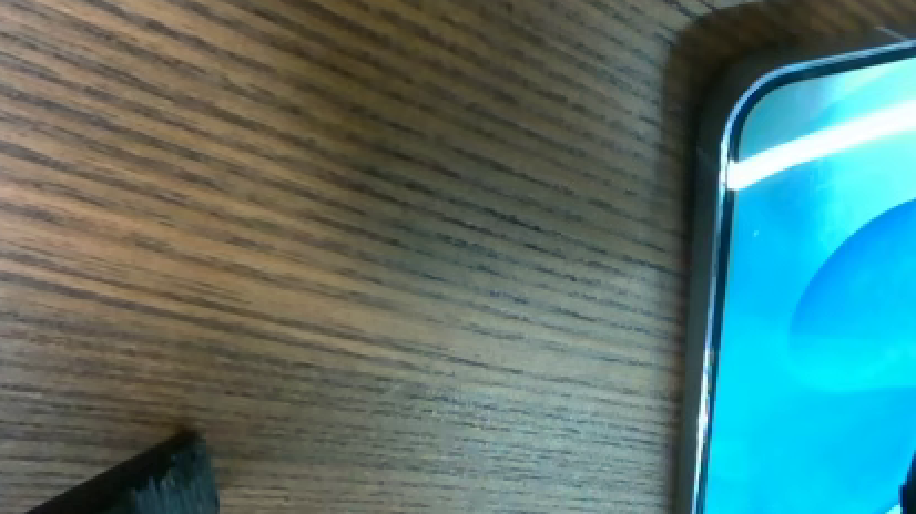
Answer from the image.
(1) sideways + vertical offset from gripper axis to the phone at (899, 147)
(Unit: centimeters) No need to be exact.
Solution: 5 cm right / 4 cm up
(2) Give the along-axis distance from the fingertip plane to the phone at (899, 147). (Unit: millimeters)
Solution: 25 mm
